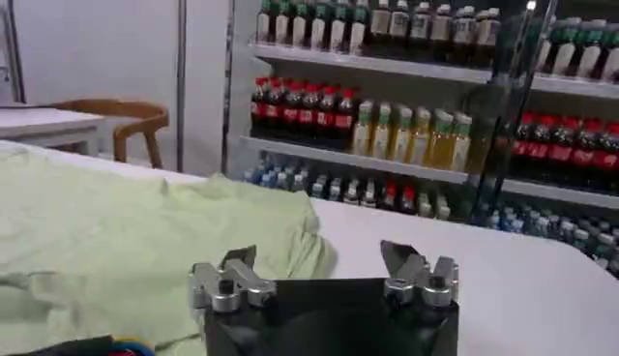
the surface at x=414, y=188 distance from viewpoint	1.35 m
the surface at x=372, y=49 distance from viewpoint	1.19 m
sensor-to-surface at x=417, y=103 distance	1.50 m
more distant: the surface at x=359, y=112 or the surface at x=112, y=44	The surface at x=112, y=44
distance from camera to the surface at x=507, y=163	1.06 m
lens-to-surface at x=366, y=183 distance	1.42 m
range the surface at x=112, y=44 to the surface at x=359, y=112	1.69 m
